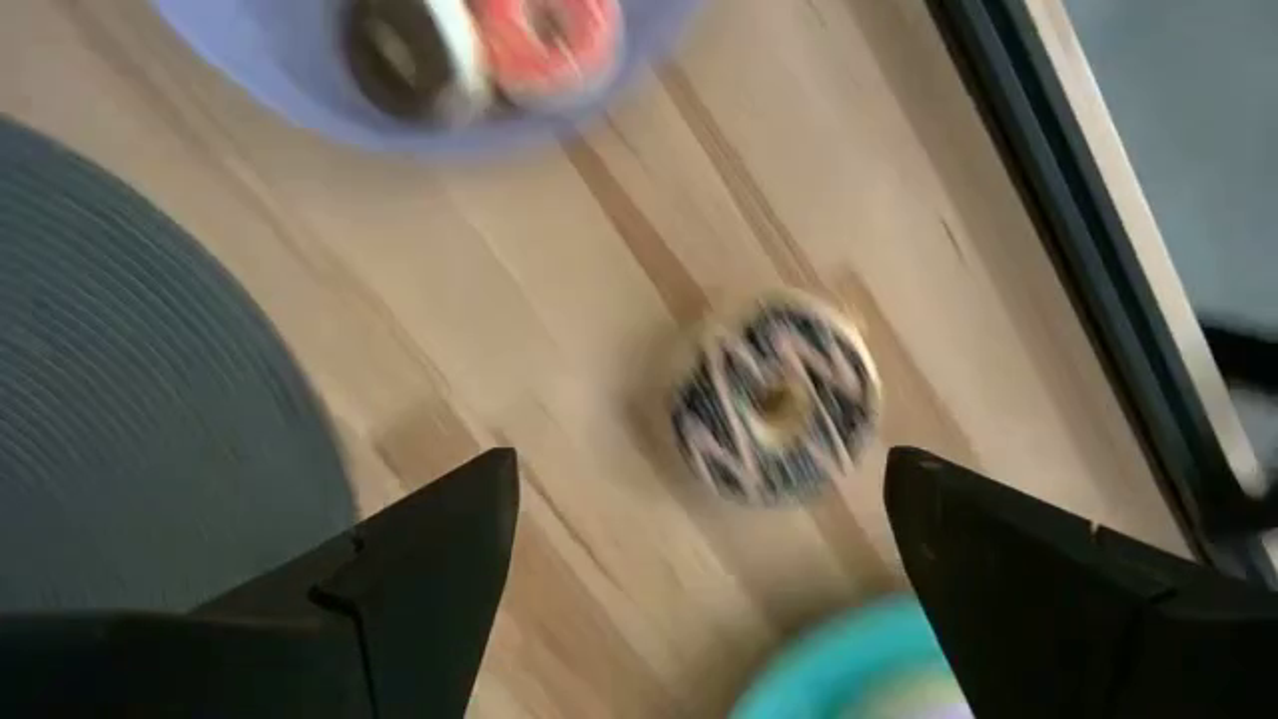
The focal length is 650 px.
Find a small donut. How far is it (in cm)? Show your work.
Pixel: (773, 406)
Opposite edges: (676, 442), (871, 360)
Apparent size = √((871 − 676)² + (442 − 360)²) = 212 px
Actual size ≈ 7.8 cm
Distance from the camera = focal length × actual size / apparent size = 650 × 7.8 / 212 = 23.9 cm
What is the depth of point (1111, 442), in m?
0.285
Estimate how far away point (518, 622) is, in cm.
29.1
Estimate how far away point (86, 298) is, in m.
0.239
